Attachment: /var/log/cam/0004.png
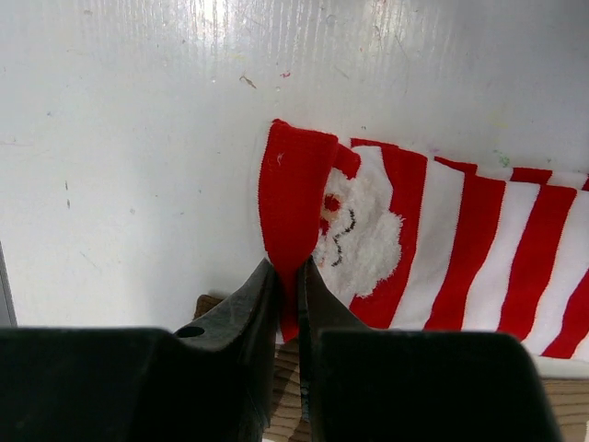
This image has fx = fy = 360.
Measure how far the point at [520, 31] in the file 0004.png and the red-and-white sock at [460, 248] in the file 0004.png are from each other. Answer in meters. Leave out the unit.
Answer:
0.084
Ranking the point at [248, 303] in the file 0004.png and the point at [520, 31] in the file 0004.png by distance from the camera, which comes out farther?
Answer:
point at [520, 31] in the file 0004.png
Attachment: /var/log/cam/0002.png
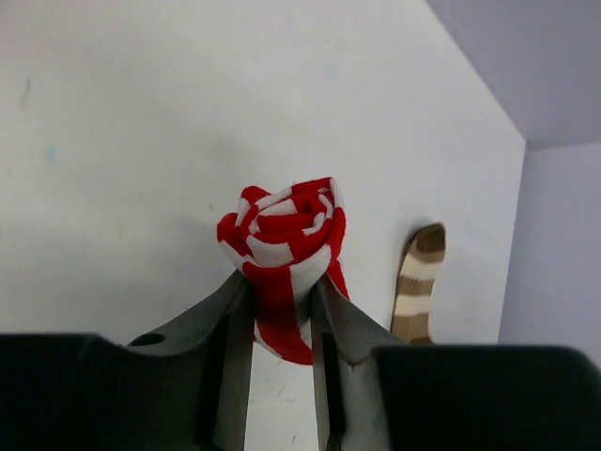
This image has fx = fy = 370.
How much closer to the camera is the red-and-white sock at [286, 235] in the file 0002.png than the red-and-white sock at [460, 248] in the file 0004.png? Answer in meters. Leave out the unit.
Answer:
0.026
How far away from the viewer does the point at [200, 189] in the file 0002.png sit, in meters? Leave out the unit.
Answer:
0.264
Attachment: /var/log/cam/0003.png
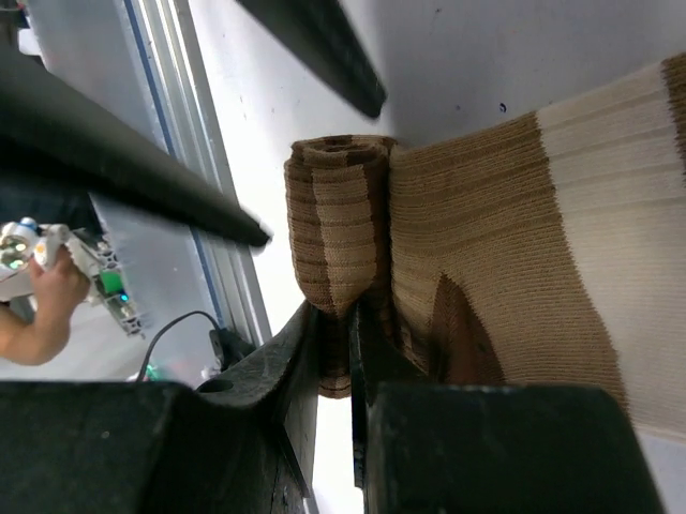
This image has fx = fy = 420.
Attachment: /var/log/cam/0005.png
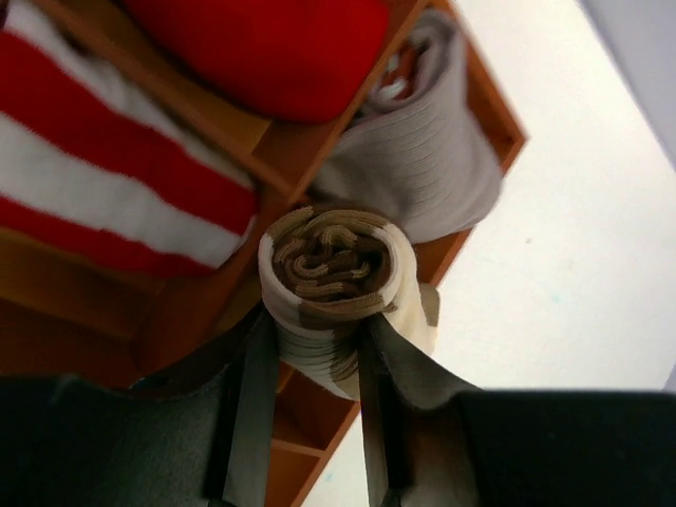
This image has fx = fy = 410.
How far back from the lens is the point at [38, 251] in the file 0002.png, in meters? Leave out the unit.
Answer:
0.202
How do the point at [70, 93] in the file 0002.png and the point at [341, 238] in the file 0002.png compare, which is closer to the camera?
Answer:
point at [341, 238] in the file 0002.png
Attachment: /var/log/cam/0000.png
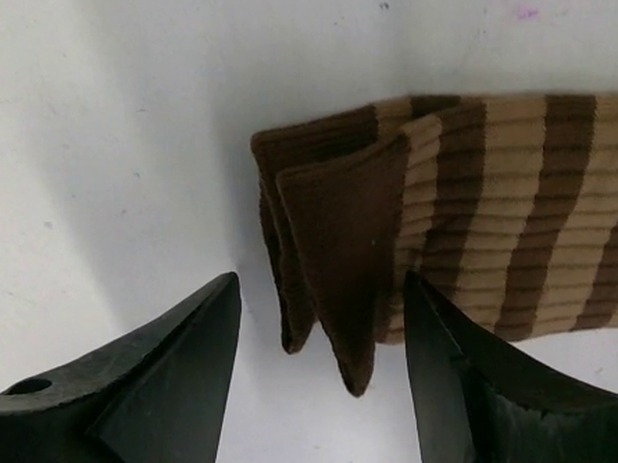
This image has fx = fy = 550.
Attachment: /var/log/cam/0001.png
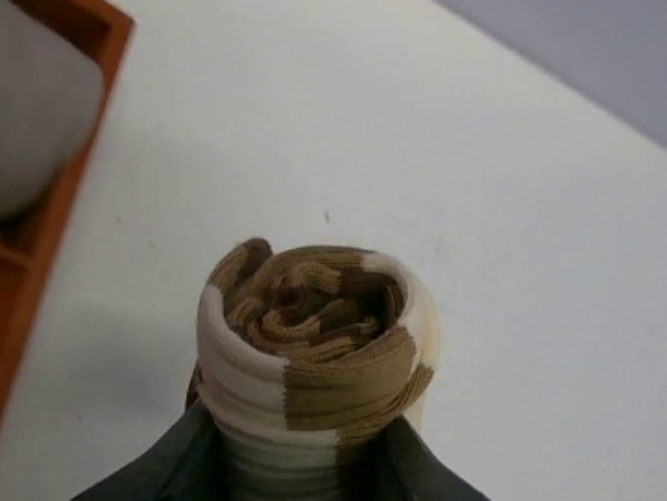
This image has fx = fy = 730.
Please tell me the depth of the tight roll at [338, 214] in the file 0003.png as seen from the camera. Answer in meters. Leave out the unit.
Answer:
0.119
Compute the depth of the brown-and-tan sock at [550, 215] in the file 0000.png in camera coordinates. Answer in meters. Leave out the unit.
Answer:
0.132
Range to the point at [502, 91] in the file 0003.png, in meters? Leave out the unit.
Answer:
0.102
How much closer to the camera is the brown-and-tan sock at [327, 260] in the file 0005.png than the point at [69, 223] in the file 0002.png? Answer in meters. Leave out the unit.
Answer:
0.083
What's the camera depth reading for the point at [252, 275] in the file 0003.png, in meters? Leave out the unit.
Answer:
0.261
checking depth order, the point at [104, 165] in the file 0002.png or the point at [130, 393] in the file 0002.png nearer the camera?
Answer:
point at [130, 393] in the file 0002.png
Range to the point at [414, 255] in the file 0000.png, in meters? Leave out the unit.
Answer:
0.142
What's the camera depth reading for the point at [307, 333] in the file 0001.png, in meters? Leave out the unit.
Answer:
0.126
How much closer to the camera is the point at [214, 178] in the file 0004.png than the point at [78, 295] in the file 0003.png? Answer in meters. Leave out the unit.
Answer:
0.632
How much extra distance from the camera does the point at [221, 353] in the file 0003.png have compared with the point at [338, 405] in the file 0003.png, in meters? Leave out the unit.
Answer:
0.101
